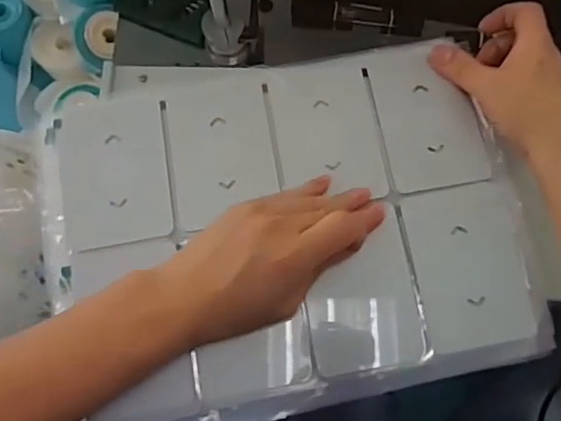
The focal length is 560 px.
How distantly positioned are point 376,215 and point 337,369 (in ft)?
0.37

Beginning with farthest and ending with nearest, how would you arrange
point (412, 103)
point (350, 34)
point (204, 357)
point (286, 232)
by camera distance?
point (350, 34) > point (412, 103) > point (204, 357) > point (286, 232)

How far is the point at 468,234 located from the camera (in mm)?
409

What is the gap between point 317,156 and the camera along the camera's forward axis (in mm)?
434

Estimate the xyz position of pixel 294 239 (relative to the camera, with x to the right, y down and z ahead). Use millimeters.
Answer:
(9, 18, 352)

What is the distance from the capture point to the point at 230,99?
0.45m

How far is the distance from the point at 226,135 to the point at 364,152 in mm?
109

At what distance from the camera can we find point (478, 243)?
40.9 centimetres

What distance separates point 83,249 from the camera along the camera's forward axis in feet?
1.41

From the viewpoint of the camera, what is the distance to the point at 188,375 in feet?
1.32

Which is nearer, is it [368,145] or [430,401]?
[368,145]

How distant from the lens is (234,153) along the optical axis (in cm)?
43.8

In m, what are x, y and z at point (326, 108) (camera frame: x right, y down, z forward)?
(0.037, -0.081, 0.444)

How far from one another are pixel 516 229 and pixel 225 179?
22.6 centimetres

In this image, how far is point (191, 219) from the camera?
0.43 m

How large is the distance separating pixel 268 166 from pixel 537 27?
23.8 cm

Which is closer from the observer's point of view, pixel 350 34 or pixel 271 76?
pixel 271 76

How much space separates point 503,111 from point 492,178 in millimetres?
52

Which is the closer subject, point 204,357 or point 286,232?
point 286,232

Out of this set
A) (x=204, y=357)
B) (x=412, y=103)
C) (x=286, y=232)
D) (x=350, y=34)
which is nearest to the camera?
(x=286, y=232)

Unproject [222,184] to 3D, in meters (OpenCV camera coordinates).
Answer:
(-0.044, -0.020, 0.432)

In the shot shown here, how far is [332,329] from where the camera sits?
1.302ft

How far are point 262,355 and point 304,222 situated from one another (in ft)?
0.36
